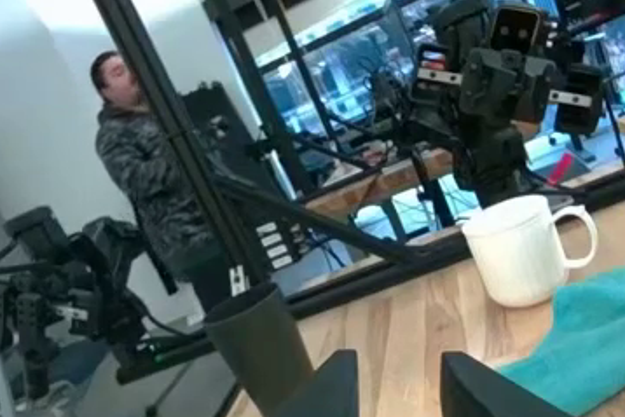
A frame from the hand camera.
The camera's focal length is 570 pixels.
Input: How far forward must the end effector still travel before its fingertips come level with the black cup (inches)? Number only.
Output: 13.4
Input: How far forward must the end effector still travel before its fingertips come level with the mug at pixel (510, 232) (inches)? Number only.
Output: 16.3
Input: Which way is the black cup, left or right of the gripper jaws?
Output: left
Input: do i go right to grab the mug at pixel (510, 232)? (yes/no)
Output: yes
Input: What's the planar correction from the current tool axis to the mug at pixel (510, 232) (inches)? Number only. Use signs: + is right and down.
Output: 5.1, 3.6
